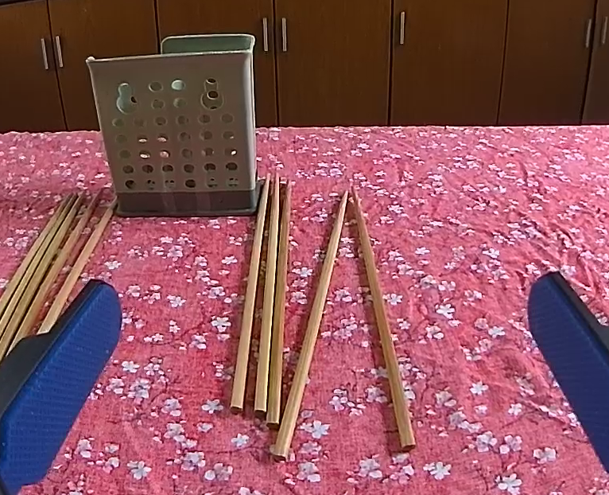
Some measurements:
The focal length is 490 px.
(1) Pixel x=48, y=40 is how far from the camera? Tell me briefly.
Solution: Roughly 141.4 cm.
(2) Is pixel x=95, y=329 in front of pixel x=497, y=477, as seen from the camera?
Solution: Yes.
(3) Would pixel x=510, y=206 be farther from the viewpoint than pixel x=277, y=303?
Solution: Yes.
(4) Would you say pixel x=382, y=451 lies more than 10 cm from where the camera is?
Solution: Yes.
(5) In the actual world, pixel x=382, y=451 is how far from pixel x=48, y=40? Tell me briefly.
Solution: Approximately 168.3 cm.
